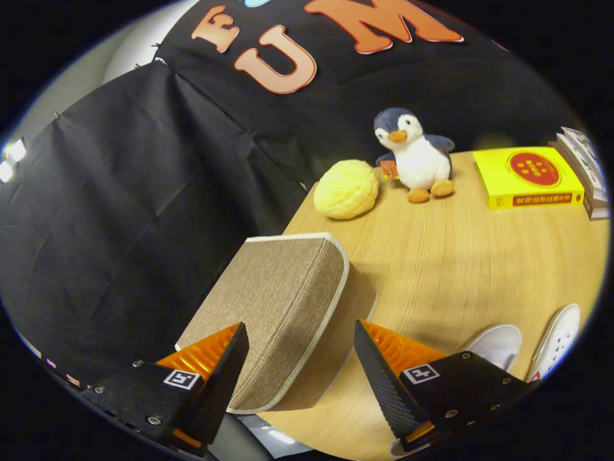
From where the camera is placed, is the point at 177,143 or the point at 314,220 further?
the point at 177,143

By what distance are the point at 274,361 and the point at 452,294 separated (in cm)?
27.8

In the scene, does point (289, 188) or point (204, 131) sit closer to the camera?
point (204, 131)

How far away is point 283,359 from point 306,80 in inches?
33.92

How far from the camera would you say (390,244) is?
0.416 meters

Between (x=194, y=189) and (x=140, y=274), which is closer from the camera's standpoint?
(x=140, y=274)

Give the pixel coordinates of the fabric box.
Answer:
[278, 308]

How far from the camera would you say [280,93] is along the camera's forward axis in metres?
0.680

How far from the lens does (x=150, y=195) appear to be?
72.6cm

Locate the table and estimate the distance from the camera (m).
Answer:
(460, 256), 0.297 m

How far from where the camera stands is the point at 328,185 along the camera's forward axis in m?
0.533

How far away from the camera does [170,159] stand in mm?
770

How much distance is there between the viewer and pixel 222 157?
0.911m

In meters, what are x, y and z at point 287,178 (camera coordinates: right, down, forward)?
(-0.097, -0.305, 1.072)

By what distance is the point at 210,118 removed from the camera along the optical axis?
81.8 centimetres

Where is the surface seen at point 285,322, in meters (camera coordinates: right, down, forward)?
(-0.022, 0.110, 0.204)

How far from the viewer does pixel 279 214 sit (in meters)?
1.123

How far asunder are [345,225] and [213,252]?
2.116 ft

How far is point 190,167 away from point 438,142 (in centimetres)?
94.2
